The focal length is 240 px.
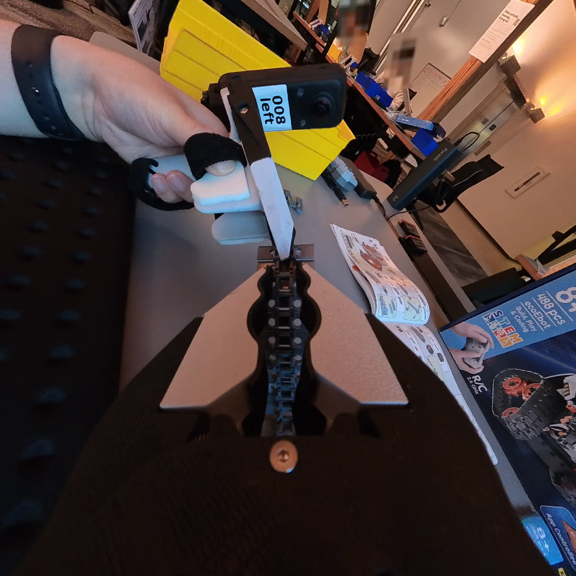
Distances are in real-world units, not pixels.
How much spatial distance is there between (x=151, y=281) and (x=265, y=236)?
0.100 metres

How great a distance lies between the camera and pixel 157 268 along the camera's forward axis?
205 millimetres

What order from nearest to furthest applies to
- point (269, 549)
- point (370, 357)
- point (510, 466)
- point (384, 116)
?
point (269, 549) → point (370, 357) → point (510, 466) → point (384, 116)

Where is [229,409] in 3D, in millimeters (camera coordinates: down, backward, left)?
(33, -67, 16)

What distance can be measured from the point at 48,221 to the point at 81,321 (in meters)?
0.077

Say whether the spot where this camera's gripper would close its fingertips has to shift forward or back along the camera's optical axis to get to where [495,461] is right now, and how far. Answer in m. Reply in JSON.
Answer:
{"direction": "forward", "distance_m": 0.137}

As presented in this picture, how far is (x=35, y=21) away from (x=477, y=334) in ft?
8.887

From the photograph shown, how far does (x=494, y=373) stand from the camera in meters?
0.329

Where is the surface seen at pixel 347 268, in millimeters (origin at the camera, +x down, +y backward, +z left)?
(-29, -366, -91)

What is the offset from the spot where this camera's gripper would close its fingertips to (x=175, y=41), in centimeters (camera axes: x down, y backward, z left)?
(-27.2, -12.6, 12.9)

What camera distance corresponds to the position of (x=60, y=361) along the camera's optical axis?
0.124m

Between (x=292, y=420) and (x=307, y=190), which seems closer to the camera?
(x=292, y=420)

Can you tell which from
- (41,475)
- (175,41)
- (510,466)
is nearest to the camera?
(41,475)

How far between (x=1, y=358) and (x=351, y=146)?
10.811 feet

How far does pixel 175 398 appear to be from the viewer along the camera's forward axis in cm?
6.5

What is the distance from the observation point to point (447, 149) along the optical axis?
1.850 feet

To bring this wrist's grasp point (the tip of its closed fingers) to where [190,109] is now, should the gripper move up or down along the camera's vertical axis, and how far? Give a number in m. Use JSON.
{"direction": "up", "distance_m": 0.117}

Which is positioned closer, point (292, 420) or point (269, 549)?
point (269, 549)

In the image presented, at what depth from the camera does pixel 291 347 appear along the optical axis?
5.57 inches

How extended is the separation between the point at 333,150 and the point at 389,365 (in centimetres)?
44.9

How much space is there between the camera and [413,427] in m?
0.059

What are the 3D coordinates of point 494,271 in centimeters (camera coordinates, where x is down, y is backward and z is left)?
(-27.7, -417.0, -355.9)

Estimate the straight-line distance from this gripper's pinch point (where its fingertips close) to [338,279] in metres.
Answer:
0.198

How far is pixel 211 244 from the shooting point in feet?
0.826

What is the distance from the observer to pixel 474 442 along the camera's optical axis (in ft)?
0.183

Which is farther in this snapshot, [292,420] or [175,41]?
[175,41]

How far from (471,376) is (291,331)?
35.5cm
